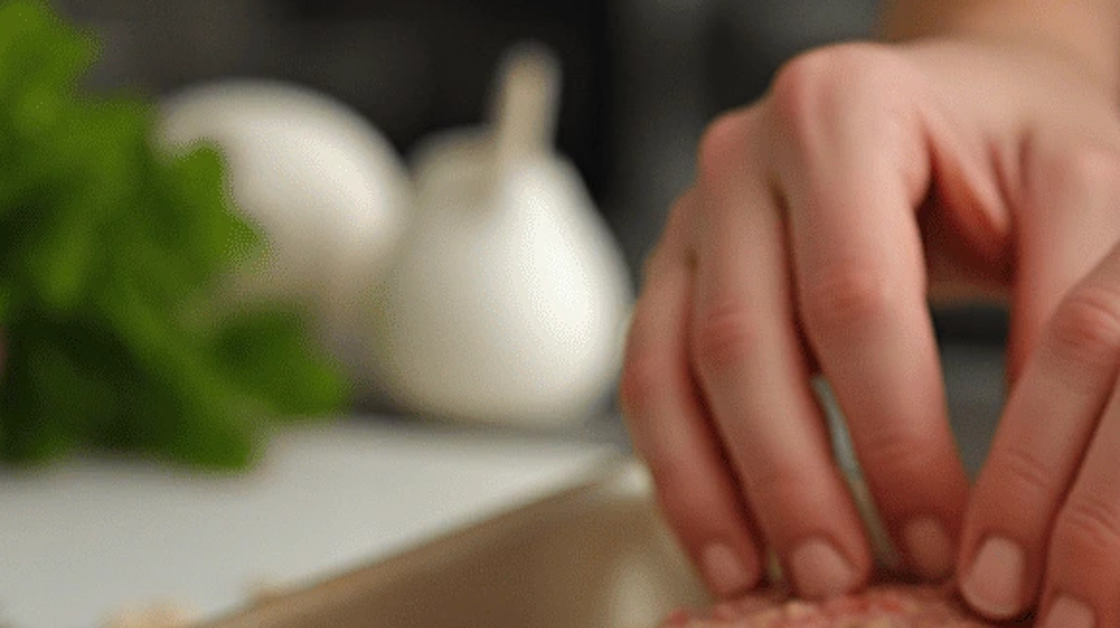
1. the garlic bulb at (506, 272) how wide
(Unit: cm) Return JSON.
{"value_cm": 5.5}
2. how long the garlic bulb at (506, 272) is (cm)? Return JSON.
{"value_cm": 8.6}
